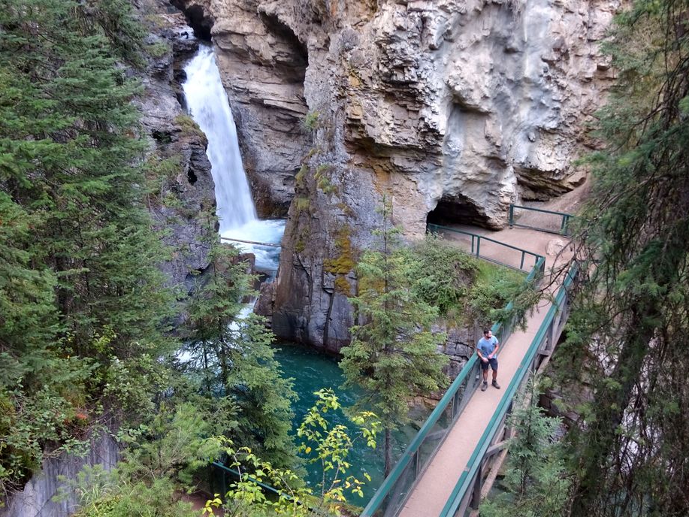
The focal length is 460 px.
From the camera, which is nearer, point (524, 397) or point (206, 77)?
point (524, 397)

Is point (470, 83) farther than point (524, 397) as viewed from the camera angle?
Yes

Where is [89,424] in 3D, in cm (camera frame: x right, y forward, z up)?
(-409, 745, -266)

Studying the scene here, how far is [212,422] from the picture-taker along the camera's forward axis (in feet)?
29.3

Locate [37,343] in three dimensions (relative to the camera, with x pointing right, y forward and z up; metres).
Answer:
(-4.55, 6.88, -1.26)

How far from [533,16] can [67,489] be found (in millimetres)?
18781

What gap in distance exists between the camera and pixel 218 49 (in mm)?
25227

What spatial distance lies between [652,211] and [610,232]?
1.15 ft

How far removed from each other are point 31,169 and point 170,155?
12738mm

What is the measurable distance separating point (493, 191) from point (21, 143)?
16.2m

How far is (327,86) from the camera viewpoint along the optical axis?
18.0 meters

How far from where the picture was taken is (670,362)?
3871 mm

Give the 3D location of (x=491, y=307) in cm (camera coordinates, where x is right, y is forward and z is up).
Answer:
(464, 1464, -156)

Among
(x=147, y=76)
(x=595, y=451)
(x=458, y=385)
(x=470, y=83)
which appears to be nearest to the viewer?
(x=595, y=451)

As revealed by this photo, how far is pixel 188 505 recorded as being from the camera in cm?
560

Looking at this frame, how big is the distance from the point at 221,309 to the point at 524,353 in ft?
24.9

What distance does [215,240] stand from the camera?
1026cm

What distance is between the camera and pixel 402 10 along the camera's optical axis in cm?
1500

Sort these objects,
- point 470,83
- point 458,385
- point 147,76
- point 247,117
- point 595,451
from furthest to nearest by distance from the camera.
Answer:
point 247,117 → point 147,76 → point 470,83 → point 458,385 → point 595,451

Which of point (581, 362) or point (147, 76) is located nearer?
point (581, 362)

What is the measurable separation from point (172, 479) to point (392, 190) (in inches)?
491

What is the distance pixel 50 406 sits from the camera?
21.0ft

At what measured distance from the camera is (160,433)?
7.81m
